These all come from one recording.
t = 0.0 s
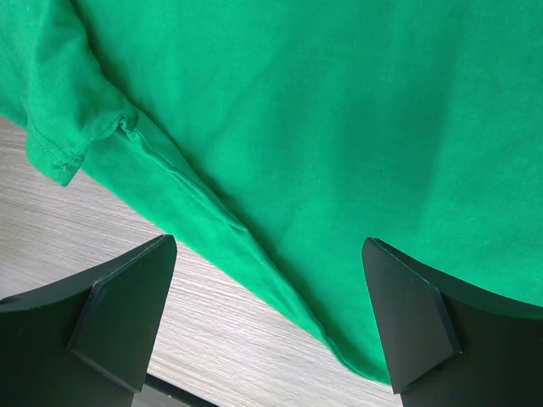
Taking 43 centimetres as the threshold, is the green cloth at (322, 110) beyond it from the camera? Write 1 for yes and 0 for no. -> 0
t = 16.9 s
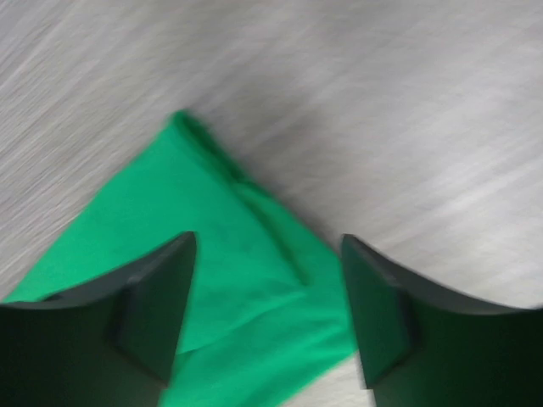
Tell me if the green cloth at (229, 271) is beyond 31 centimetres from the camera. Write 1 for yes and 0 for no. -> 0
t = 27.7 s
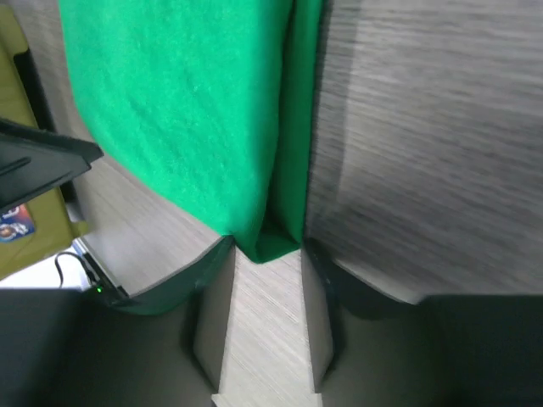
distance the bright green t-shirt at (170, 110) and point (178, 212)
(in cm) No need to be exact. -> 10 centimetres
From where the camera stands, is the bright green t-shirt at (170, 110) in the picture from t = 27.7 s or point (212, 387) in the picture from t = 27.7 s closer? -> point (212, 387) in the picture from t = 27.7 s
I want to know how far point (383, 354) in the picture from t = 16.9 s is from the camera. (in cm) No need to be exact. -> 10 centimetres
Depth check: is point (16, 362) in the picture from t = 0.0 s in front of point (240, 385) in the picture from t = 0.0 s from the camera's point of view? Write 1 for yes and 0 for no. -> 1
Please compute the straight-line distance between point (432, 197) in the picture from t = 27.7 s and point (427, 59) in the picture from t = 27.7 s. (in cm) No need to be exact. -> 4 centimetres
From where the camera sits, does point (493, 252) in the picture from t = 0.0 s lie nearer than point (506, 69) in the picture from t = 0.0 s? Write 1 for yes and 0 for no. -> 0
